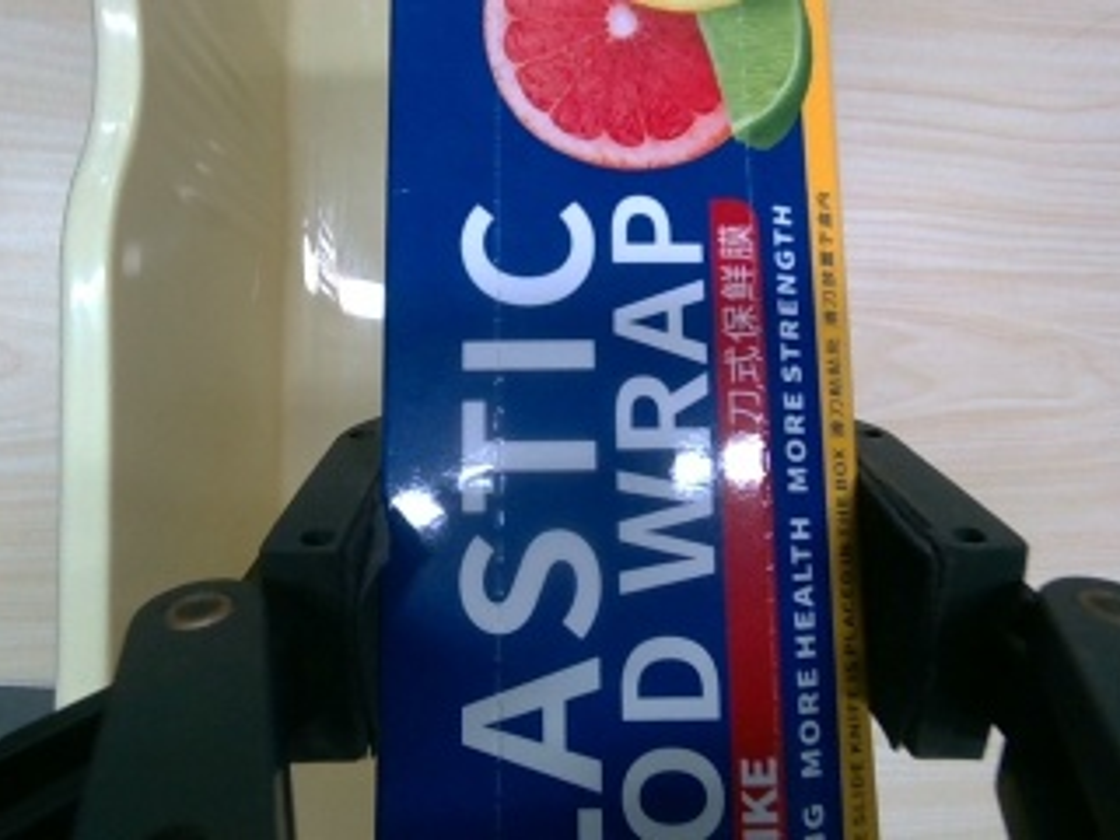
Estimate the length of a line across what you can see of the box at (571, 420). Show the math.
Physical size ≈ 5.3 cm
Endpoints: (386, 420), (852, 420)
Apparent size = 852 − 386 = 466 px
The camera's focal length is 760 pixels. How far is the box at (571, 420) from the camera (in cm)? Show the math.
Depth = focal length × physical size / apparent size = 760 × 5.3 / 466 = 8.6 cm
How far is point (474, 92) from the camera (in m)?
0.09
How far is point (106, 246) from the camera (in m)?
0.16
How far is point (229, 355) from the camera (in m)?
0.24
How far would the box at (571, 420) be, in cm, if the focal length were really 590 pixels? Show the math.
Depth = focal length × physical size / apparent size = 590 × 5.3 / 466 = 6.7 cm
